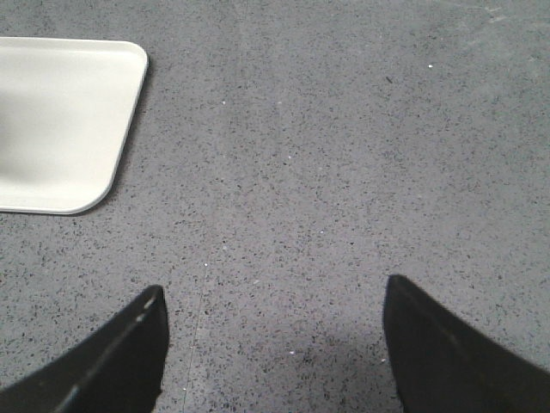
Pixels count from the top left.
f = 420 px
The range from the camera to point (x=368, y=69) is 47.1 centimetres.
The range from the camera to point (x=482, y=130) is 42.3 centimetres.
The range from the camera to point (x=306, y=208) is 37.4 centimetres.
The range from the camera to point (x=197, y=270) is 34.2 centimetres.
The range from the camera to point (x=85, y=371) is 7.4 centimetres.
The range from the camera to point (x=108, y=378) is 7.6 centimetres.
